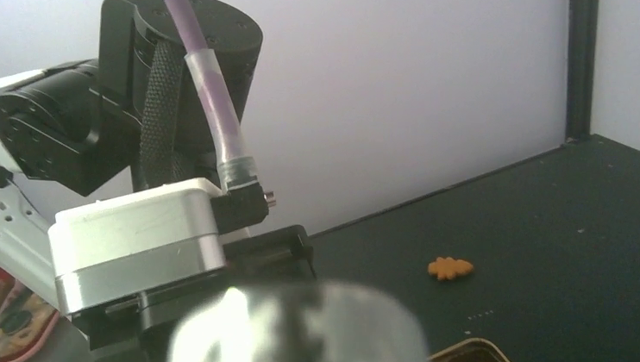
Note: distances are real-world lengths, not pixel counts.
The distance separating the spot at (4, 265) and the spot at (572, 121) is roughly 90.2 cm.
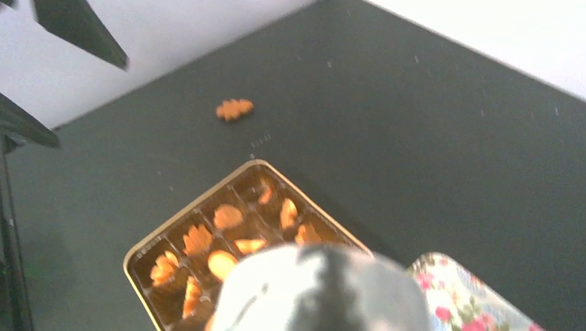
The distance separating the spot at (507, 232) and the spot at (124, 97) is roughly 60.5 cm.
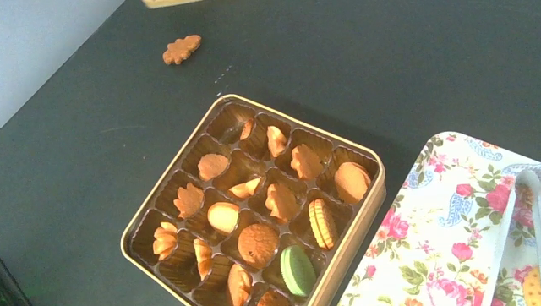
The distance separating the spot at (57, 203) and the spot at (199, 180) is roughly 22.0 cm.
